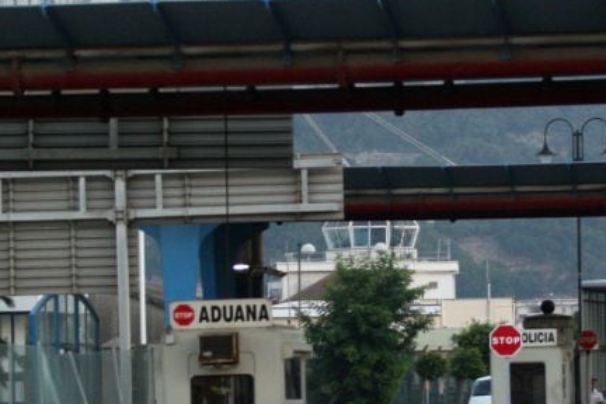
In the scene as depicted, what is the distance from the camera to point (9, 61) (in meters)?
32.3

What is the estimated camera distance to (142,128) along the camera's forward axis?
129 ft

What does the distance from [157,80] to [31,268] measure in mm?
18683

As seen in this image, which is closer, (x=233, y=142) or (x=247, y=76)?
(x=247, y=76)

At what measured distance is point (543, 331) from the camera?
184 feet

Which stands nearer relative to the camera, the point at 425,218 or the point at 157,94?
the point at 157,94

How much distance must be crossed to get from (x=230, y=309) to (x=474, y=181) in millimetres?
21909

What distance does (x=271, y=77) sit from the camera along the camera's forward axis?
3162 centimetres

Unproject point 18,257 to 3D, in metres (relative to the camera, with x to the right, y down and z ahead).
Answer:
(-5.73, 1.12, 49.87)

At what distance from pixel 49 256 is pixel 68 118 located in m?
15.8

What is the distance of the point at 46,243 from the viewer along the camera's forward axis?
50278 mm

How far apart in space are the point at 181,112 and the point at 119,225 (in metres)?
14.4

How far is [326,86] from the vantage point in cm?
3330

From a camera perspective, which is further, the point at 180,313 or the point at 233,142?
the point at 233,142

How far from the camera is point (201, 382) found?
104 feet

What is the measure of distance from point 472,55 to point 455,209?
894 inches

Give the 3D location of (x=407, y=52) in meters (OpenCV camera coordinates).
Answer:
(1.33, -1.91, 31.19)

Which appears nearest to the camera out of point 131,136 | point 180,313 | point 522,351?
point 180,313

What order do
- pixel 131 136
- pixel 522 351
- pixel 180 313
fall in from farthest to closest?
1. pixel 522 351
2. pixel 131 136
3. pixel 180 313

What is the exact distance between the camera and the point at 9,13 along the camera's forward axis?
1233 inches

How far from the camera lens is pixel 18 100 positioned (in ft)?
113

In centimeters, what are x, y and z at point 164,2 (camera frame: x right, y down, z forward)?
(-172, -250, 3065)

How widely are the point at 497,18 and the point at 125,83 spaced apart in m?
5.02
